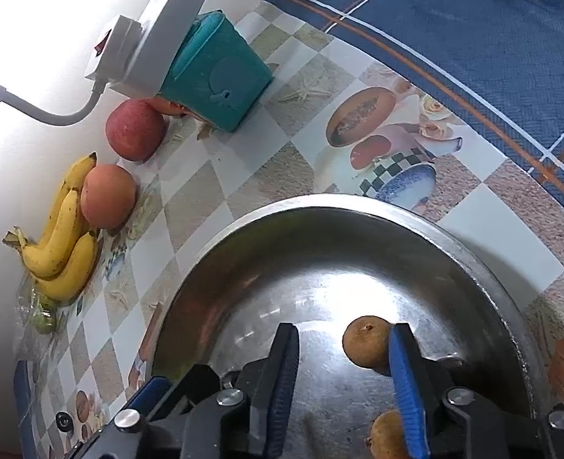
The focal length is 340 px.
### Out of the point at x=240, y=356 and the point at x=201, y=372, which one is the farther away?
the point at x=240, y=356

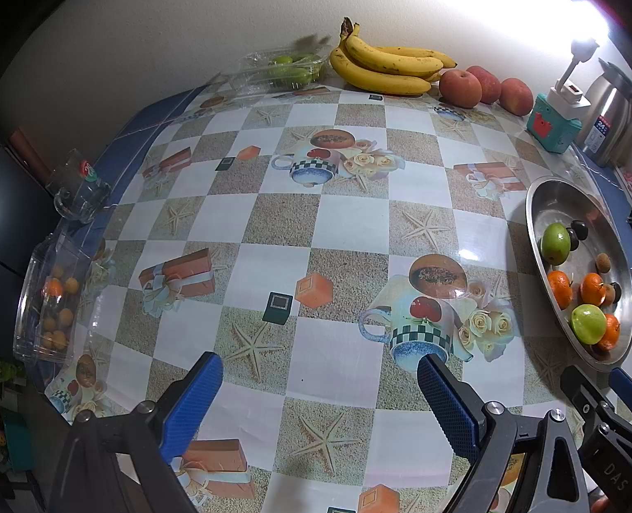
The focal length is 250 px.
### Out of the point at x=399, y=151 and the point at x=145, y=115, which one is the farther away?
the point at x=145, y=115

